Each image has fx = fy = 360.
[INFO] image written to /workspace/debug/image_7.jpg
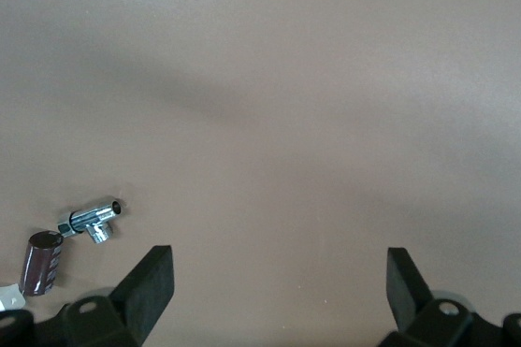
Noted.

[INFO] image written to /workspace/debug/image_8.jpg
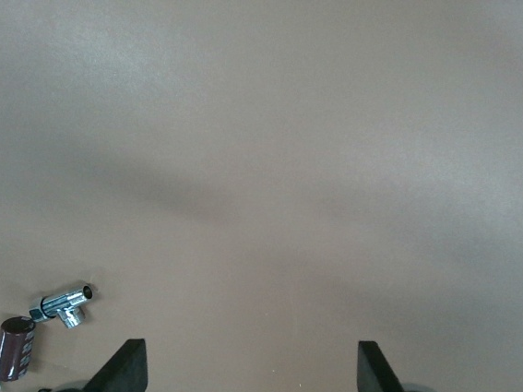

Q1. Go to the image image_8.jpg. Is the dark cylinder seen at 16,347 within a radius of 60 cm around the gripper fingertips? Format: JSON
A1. {"answer": true}

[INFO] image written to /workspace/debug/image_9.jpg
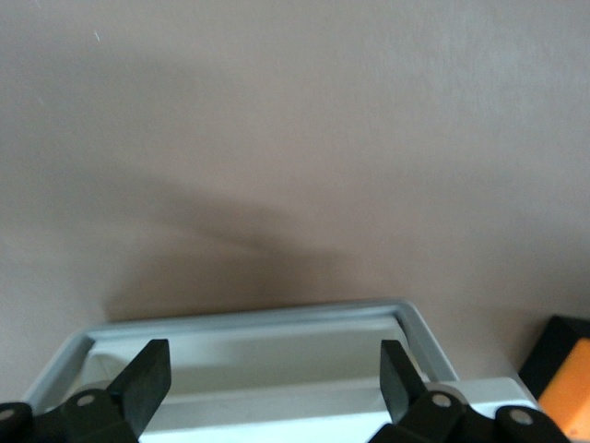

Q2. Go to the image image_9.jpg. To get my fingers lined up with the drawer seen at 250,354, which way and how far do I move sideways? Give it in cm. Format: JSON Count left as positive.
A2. {"left_cm": 2.9}

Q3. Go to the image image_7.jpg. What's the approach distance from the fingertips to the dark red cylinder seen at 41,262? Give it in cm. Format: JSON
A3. {"answer_cm": 19.5}

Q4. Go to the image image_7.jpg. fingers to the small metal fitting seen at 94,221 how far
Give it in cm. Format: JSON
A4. {"answer_cm": 28.2}

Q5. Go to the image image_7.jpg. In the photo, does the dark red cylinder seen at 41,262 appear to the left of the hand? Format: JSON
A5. {"answer": true}

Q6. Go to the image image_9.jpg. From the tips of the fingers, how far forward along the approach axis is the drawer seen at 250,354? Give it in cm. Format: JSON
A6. {"answer_cm": 12.7}

